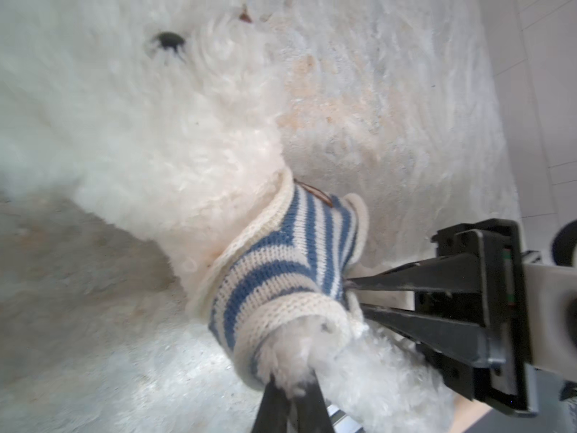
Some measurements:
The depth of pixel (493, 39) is 60.6 cm.
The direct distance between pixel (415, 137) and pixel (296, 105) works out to 21.5 cm.
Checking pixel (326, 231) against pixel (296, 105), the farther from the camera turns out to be pixel (296, 105).
